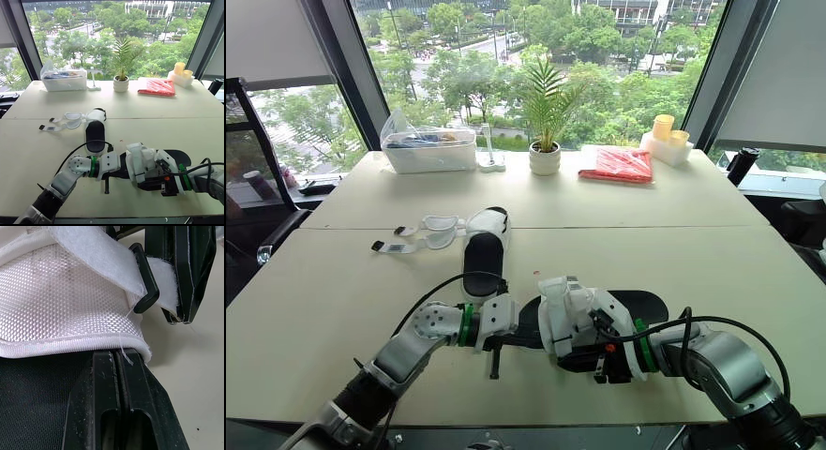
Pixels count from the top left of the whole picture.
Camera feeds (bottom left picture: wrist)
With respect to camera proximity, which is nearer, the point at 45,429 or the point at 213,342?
the point at 45,429

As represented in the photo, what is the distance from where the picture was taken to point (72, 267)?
0.10 meters

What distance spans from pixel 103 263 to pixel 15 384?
74 millimetres

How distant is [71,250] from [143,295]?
1.48 inches

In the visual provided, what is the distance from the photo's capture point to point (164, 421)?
60 millimetres

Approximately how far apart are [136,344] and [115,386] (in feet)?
0.09

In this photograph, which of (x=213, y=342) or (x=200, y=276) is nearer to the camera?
(x=200, y=276)

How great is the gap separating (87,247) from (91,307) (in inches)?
0.98

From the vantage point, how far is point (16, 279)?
0.335ft

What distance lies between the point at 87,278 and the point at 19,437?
77 millimetres

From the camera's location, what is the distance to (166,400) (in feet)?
0.22

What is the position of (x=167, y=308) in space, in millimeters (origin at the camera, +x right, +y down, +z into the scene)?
(26, -14, 99)

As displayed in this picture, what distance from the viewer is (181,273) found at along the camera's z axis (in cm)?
9.6

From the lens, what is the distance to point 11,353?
88 mm

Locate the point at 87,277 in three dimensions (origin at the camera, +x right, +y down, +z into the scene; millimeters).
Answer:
(-11, -28, 94)

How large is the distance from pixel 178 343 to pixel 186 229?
66mm

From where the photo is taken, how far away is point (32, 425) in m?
0.09

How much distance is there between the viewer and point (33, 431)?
8.8 centimetres

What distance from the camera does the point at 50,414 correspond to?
0.09 m

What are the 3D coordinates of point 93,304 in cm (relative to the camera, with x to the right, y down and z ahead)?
(-0.8, -1.5, 9.1)

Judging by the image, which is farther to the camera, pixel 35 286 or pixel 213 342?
pixel 213 342
